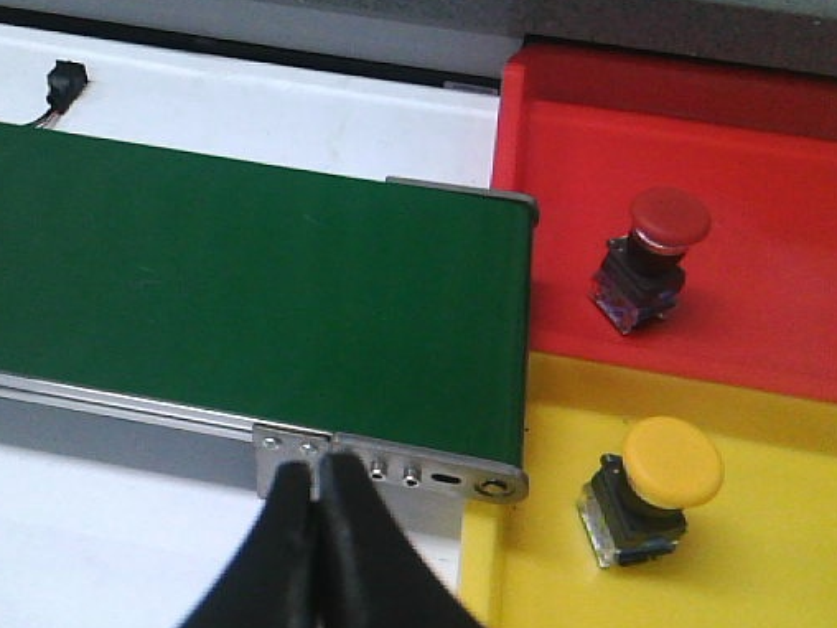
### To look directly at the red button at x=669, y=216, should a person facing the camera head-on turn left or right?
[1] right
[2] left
[2]

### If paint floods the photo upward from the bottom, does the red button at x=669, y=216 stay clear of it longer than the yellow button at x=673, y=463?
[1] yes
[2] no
[1]

